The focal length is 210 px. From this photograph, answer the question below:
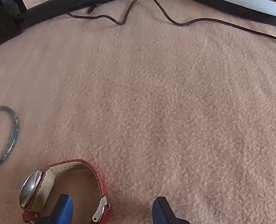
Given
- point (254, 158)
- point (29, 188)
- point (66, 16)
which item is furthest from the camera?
point (66, 16)

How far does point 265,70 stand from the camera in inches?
7.39

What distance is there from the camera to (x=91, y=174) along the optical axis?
0.452 ft

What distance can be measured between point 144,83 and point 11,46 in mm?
207

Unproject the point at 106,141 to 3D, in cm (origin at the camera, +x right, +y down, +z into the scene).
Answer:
(-2.4, 2.2, 15.3)

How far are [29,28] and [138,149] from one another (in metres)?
0.256

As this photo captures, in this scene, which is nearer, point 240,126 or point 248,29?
point 240,126

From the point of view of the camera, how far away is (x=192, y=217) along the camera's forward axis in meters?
0.119

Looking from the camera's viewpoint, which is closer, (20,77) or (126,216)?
(126,216)

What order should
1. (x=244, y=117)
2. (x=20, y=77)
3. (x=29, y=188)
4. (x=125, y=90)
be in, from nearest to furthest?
(x=29, y=188) < (x=244, y=117) < (x=125, y=90) < (x=20, y=77)

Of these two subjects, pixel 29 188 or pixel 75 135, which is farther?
pixel 75 135

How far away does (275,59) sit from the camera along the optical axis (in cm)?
19.8

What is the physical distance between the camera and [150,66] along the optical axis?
0.641 feet

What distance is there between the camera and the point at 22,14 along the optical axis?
0.255m

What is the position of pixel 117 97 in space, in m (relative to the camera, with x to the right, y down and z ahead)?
(-0.017, -0.012, 0.176)

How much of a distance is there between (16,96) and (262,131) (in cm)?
23.3

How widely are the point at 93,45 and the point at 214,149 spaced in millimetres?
164

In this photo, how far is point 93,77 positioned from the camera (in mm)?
192

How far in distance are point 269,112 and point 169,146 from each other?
0.324 ft

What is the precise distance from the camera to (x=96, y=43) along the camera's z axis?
0.729ft

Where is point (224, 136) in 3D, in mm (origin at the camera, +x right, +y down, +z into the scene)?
(67, 17, 149)

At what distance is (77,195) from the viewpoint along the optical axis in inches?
5.12

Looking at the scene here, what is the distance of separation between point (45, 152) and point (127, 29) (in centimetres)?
16.6
